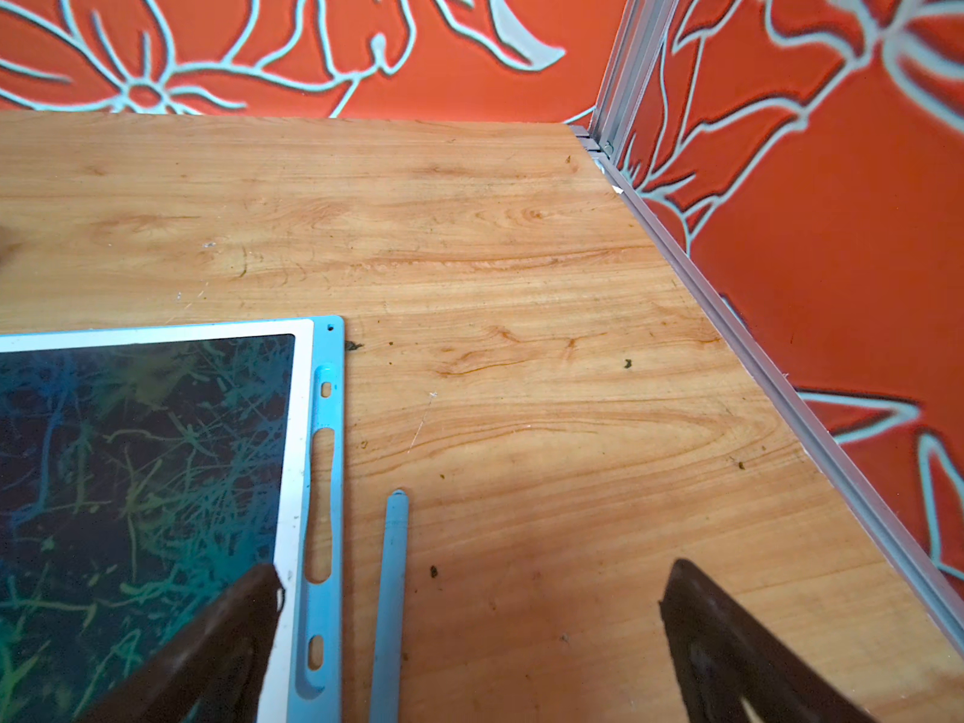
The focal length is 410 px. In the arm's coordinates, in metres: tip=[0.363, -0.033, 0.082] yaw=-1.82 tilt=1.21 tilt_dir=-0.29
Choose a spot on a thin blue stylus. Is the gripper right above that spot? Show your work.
Thin blue stylus: pixel (390, 616)
Going straight down, the gripper lands at: (459, 642)
Offset right in the image: about -0.025 m
Offset up in the image: about 0.006 m
Image right, in the arm's axes = (cos(yaw), sin(yaw)) = (cos(-1.82), sin(-1.82)) = (-0.247, -0.969)
Image up, in the arm's axes = (-sin(yaw), cos(yaw)) = (0.969, -0.247)
Move = offset right * image right + offset up * image up = -0.025 * (-0.247, -0.969) + 0.006 * (0.969, -0.247) = (0.012, 0.023) m
Goal = tip + move = (0.363, -0.033) + (0.012, 0.023) = (0.375, -0.010) m
Length of the move = sqrt(0.012^2 + 0.023^2) = 0.026 m
Lined up (within 0.02 m)? 0.026 >= 0.02, so no
